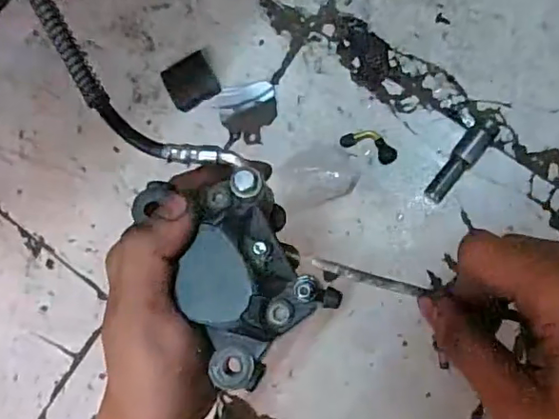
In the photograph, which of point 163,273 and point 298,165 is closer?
point 163,273

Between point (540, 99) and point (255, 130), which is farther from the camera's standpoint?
point (255, 130)

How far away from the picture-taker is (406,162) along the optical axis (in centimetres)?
44.6

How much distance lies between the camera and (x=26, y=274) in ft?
1.747

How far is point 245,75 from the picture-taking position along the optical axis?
0.486m

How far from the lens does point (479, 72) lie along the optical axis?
1.423ft

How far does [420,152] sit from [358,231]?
86 mm

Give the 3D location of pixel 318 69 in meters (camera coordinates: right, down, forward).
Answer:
(0.035, -0.126, 0.472)

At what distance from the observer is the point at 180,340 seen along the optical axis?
250 millimetres

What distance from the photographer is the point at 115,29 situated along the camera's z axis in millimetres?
513

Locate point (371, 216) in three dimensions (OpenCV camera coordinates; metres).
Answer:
(0.080, 0.006, 0.451)

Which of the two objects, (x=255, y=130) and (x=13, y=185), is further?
(x=13, y=185)

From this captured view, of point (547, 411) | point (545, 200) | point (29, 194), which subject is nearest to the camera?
point (547, 411)

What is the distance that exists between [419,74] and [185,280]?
0.963 ft

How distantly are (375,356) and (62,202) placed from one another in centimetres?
32.0

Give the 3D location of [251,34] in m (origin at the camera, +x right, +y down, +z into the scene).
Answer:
(-0.024, -0.160, 0.488)

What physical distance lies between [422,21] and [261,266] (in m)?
0.298

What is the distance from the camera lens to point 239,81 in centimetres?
48.7

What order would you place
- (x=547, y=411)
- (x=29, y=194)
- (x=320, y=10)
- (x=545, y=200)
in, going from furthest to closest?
(x=29, y=194), (x=320, y=10), (x=545, y=200), (x=547, y=411)

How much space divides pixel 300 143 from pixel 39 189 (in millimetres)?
254

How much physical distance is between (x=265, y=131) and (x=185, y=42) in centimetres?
11.4

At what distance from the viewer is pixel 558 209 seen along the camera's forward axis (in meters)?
0.413

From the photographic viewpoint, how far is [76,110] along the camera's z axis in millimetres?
527
